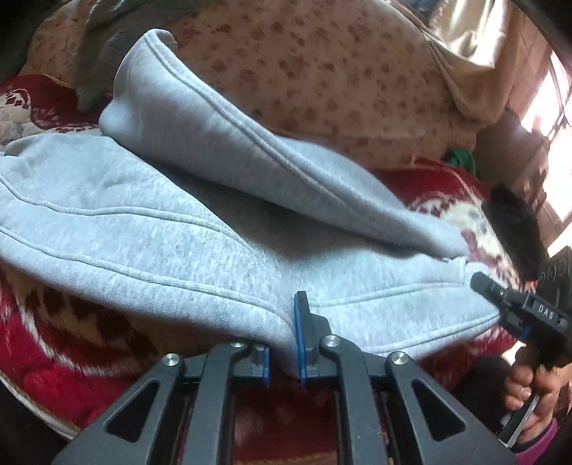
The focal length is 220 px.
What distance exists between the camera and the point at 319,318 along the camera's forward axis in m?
0.098

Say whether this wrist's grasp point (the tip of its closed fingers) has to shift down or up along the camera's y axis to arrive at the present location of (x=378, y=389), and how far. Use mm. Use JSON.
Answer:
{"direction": "down", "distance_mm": 21}

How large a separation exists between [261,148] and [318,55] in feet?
1.403

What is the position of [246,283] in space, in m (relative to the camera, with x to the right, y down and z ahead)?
(-0.016, 0.019, 0.095)

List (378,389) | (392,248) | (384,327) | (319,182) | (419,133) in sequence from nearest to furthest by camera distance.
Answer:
(378,389) < (384,327) < (319,182) < (392,248) < (419,133)

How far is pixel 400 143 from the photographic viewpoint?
47.9cm

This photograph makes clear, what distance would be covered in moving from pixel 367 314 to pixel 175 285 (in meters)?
0.115

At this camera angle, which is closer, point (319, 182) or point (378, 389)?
point (378, 389)

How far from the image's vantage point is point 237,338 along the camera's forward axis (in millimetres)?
82

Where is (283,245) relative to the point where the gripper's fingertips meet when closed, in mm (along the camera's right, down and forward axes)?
(0, -31, 37)

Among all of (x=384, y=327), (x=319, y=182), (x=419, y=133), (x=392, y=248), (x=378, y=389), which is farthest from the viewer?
(x=419, y=133)

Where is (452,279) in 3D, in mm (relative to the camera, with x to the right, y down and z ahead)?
(153, 35, 154)

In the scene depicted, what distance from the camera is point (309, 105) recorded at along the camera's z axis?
40.1 centimetres

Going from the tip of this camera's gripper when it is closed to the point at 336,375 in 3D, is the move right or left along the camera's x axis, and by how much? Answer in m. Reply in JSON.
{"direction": "right", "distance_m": 0.018}

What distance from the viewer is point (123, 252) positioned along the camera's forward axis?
0.079 meters

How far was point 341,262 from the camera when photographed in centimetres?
15.9

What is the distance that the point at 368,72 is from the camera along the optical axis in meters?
0.403

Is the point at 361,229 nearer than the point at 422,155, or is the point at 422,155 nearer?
the point at 361,229

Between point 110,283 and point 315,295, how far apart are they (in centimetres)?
12.0

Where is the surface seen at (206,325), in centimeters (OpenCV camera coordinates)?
(-3.1, 3.4, 7.9)

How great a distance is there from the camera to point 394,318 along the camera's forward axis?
0.127 meters

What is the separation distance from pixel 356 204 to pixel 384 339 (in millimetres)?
98

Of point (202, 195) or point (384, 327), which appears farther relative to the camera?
point (202, 195)

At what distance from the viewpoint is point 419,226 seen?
0.177 meters

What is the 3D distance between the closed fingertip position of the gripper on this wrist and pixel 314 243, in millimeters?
58

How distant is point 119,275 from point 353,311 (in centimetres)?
13.3

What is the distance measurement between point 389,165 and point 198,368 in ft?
1.911
